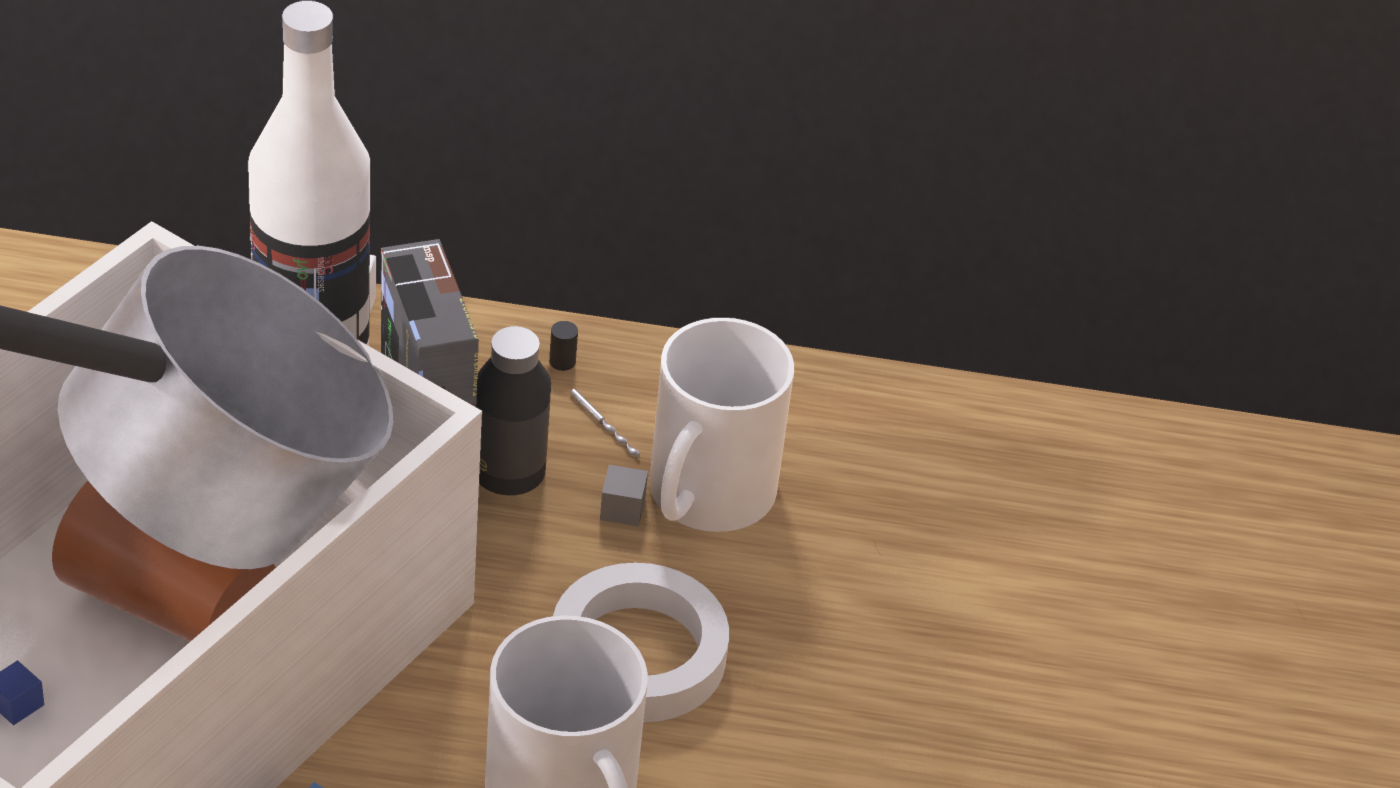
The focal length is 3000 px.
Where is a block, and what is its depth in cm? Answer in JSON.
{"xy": [19, 693], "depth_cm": 176.8}
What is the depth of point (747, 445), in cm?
189.1
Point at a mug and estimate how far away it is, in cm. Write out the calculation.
Position in the image: (716, 443)
Edges: (711, 530), (732, 318)
Apparent size = sqrt((732 - 711)^2 + (530 - 318)^2) = 213 px
True size ≈ 13.7 cm
Depth = focal length * true size / apparent size = 3000 * 13.7 / 213 = 193.0 cm
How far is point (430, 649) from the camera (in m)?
1.852
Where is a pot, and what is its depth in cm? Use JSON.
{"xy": [187, 438], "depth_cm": 165.6}
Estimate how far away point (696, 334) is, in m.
1.925
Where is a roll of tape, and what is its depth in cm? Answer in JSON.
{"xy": [672, 602], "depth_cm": 187.7}
